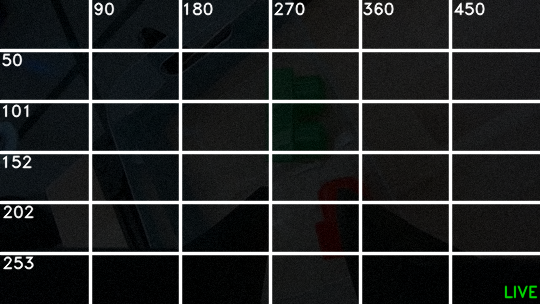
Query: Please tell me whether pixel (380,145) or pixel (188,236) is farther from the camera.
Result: pixel (188,236)
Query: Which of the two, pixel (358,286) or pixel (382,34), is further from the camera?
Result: pixel (382,34)
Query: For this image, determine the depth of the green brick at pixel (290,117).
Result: 18 centimetres
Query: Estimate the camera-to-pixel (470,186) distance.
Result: 17 centimetres
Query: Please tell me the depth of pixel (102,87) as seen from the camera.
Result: 163 centimetres
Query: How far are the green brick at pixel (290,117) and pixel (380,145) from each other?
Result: 7 centimetres
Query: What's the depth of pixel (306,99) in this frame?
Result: 19 centimetres
